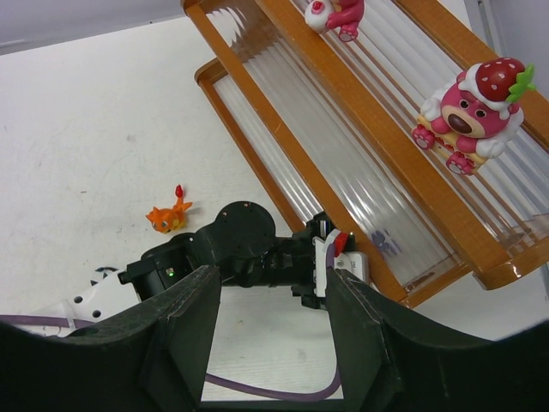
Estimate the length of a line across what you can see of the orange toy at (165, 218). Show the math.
True size ≈ 6.4 cm
Edge pixels: (154, 229), (184, 202)
Size in pixels = √((184 - 154)² + (229 - 202)²) = 40 px
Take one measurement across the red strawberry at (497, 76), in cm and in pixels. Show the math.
True size ≈ 1.7 cm
Edge pixels: (480, 67), (511, 85)
Size in pixels = √((511 - 480)² + (85 - 67)²) = 36 px
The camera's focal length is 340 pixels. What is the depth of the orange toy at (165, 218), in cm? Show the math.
Distance = focal length × true size / size in pixels = 340 × 6.4 / 40 = 54.4 cm
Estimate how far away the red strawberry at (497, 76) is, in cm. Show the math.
Distance = focal length × true size / size in pixels = 340 × 1.7 / 36 = 16.1 cm
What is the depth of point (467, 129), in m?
0.181
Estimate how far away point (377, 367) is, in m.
0.068
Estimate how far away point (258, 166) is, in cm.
53.9
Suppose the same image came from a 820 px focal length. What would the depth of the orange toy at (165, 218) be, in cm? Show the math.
Distance = focal length × true size / size in pixels = 820 × 6.4 / 40 = 131.2 cm
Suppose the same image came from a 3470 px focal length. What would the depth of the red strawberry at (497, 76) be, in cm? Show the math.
Distance = focal length × true size / size in pixels = 3470 × 1.7 / 36 = 163.9 cm
